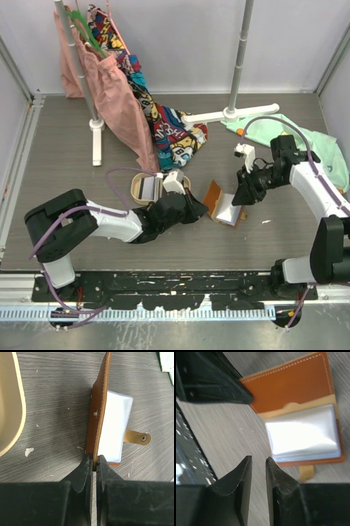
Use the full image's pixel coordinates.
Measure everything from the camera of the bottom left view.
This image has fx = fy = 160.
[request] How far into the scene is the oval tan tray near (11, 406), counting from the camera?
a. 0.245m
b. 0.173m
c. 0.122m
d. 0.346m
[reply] c
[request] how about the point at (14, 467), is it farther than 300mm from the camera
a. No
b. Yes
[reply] a
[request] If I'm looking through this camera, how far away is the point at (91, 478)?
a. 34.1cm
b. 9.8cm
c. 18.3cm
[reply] b
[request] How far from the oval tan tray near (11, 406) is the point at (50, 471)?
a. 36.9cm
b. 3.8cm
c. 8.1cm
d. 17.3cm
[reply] c
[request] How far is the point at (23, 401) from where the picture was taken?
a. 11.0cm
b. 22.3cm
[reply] a
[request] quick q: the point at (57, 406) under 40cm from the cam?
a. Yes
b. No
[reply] a
